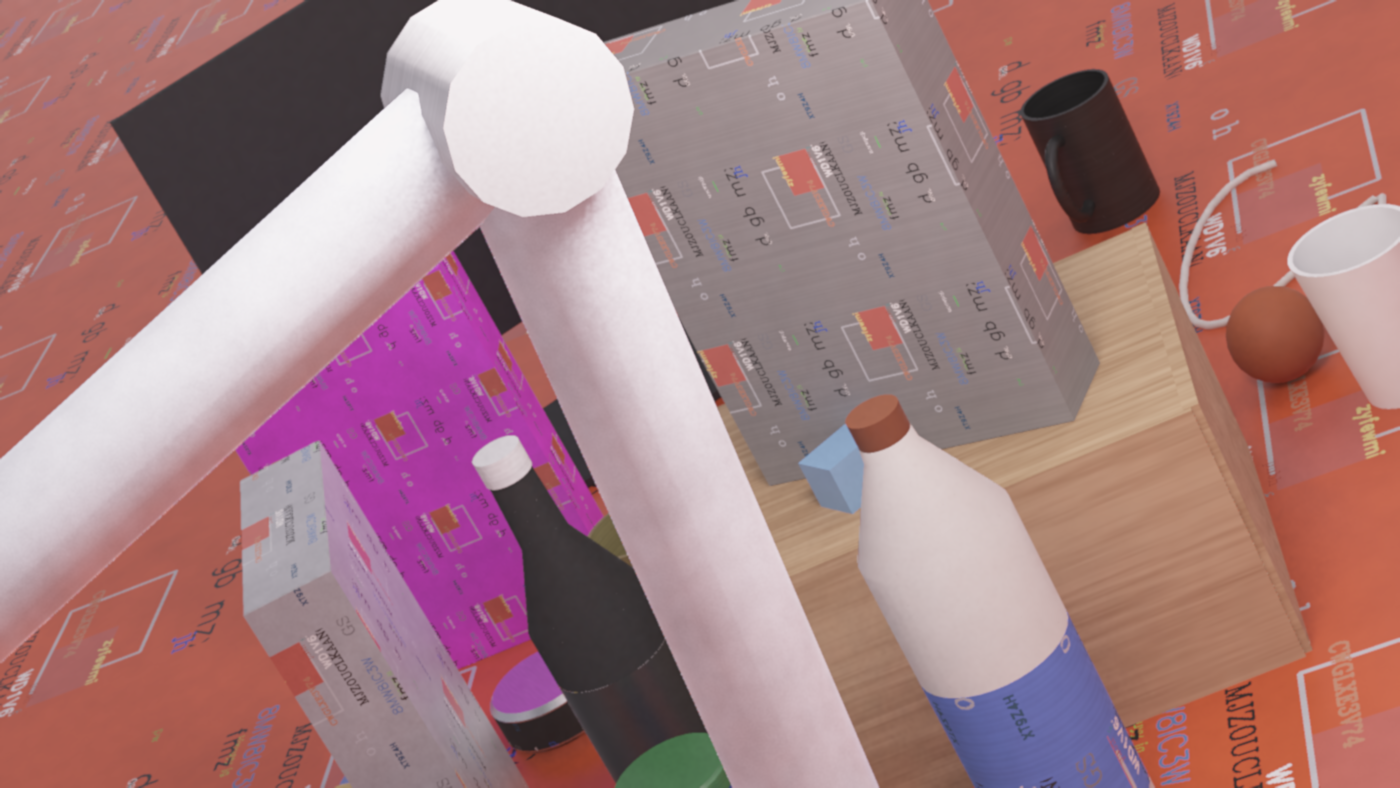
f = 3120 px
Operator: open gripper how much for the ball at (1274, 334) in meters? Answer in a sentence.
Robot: In reality, the ball at (1274, 334) is 0.06 m wide.
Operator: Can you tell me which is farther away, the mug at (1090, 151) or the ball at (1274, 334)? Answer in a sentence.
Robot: Looking at the mug at (1090, 151) and the ball at (1274, 334), the one further back is the mug.
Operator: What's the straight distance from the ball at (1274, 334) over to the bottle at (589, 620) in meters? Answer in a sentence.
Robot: The straight-line distance between the ball at (1274, 334) and the bottle at (589, 620) is 0.53 m.
